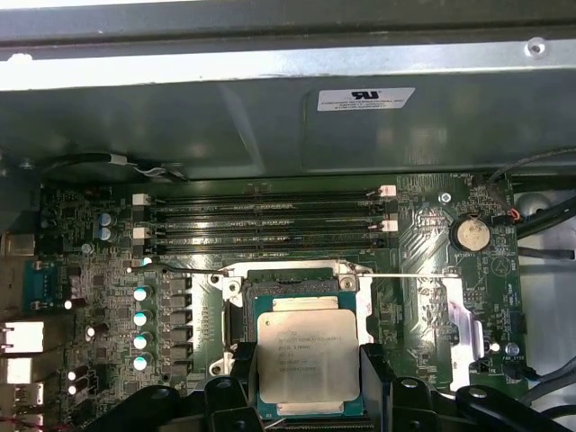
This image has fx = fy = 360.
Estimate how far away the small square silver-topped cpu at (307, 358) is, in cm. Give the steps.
Real span ≈ 3.8 cm
Edge pixels: (306, 310), (309, 401)
Apparent span = sqrt((309 - 306)^2 + (401 - 310)^2) = 91 px
Distance = focal length * real span / apparent span = 360 * 3.8 / 91 = 15.0 cm
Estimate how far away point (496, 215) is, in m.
0.224
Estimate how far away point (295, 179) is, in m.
0.227
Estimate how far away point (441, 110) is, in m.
0.130
